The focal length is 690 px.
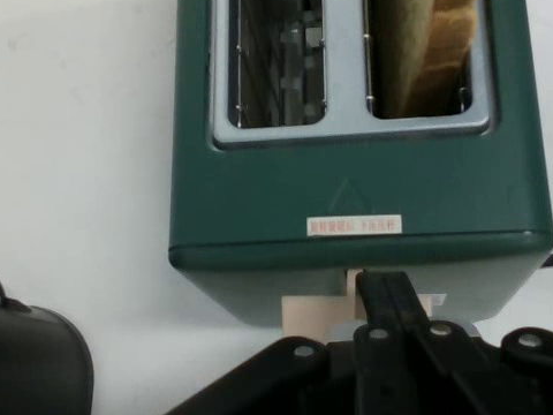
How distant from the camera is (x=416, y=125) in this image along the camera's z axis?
0.23m

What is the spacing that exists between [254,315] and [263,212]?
0.11 meters

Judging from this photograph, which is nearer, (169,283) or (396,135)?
(396,135)

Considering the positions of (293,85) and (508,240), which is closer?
(508,240)

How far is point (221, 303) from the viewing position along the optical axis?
0.30 m

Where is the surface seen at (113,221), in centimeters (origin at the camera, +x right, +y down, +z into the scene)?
(-9.7, 0.9, 41.3)

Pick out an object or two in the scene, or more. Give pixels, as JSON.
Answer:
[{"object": "lever", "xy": [310, 314]}]

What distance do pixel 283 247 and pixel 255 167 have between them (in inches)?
1.15

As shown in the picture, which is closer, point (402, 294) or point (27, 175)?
point (402, 294)

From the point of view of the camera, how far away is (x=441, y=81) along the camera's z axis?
0.25 metres

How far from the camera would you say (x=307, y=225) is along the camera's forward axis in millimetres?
225

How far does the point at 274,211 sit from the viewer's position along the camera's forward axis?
0.748 feet

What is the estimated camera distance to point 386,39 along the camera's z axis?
0.960ft

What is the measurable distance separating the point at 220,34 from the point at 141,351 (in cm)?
20.0

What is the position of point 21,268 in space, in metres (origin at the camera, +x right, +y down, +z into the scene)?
(-0.150, 0.036, 0.411)

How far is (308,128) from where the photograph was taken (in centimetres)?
23.6

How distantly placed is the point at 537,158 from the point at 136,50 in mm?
296

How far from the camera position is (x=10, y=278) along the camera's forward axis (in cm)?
41.0
